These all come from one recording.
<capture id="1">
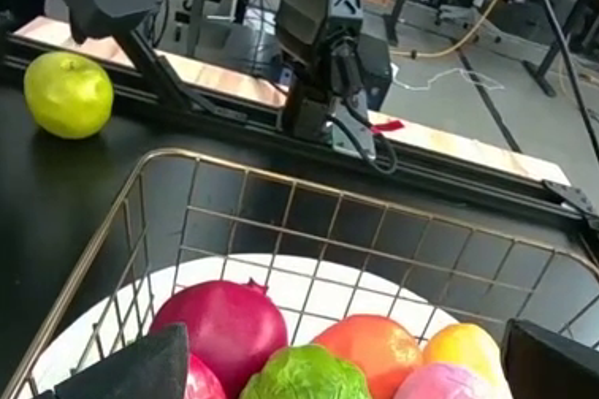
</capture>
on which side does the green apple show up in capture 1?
left
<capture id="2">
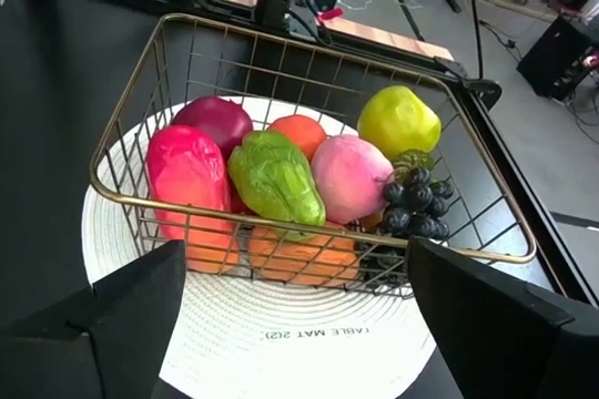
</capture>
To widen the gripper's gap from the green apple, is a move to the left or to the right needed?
left
